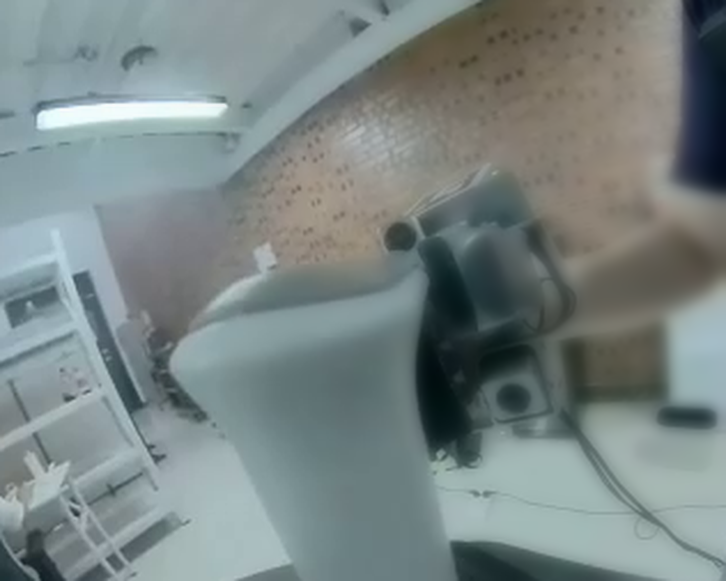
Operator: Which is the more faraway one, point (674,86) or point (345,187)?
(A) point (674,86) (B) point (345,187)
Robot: (B)
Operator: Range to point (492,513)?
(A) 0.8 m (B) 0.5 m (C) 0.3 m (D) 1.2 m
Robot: (D)
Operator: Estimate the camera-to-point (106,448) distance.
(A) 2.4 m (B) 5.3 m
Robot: (A)
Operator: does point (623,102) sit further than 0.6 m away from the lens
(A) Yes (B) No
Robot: (A)
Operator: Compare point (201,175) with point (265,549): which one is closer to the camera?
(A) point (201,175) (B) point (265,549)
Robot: (B)
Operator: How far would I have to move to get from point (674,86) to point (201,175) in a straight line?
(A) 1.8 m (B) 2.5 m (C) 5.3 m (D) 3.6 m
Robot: (D)
